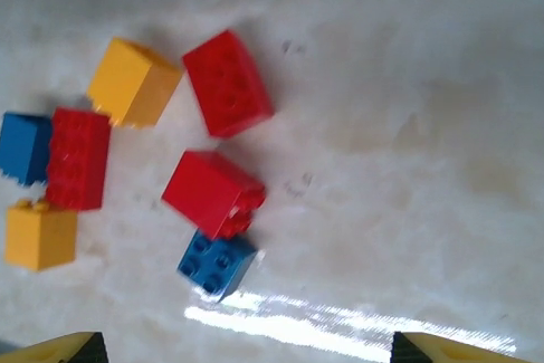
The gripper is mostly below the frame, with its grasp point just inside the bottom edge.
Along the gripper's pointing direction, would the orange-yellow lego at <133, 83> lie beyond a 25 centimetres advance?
No
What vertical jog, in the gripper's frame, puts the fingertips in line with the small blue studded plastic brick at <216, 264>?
Down 6.6 centimetres
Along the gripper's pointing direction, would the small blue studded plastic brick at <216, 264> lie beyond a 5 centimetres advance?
Yes
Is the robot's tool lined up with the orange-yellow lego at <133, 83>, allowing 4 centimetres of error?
No
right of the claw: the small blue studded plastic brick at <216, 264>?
No
